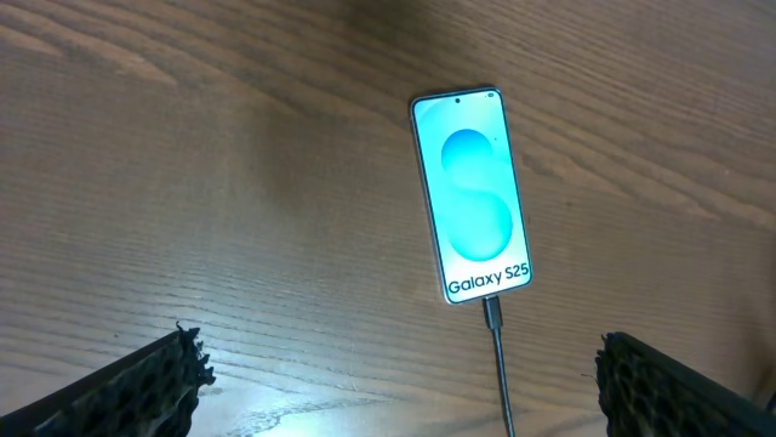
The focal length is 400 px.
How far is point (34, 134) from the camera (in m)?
0.219
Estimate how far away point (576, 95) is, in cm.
30.8
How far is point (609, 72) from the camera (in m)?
0.315
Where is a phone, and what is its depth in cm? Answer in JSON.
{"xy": [458, 119], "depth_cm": 27.4}
